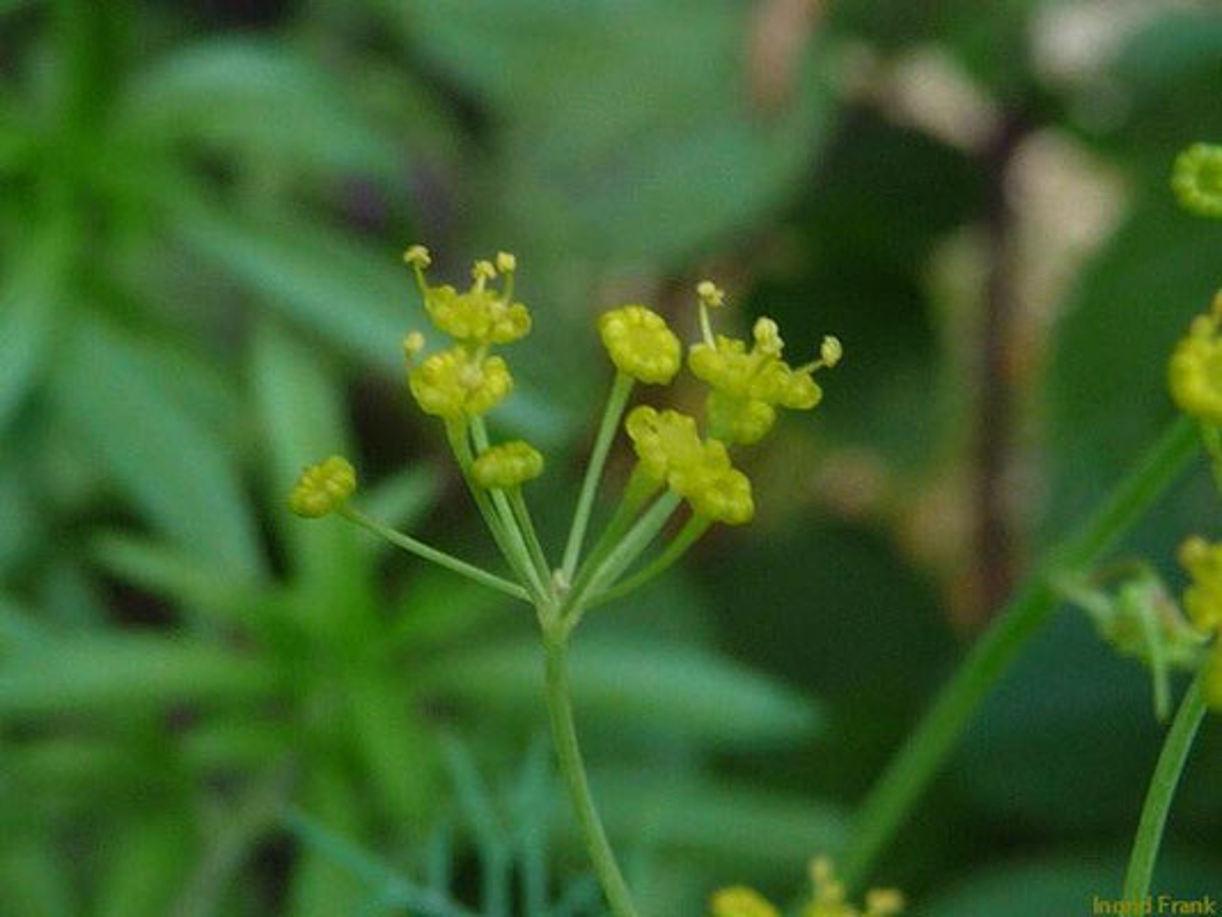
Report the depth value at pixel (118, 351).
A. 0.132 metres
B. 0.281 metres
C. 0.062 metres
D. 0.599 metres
A
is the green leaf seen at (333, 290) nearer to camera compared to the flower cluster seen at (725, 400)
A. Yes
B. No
B
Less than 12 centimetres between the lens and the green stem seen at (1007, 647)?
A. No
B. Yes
B
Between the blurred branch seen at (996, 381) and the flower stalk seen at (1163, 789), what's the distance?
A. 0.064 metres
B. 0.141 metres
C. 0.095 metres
C
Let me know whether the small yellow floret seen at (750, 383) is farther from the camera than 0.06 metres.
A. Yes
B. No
A
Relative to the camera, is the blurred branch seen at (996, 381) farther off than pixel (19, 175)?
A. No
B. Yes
B
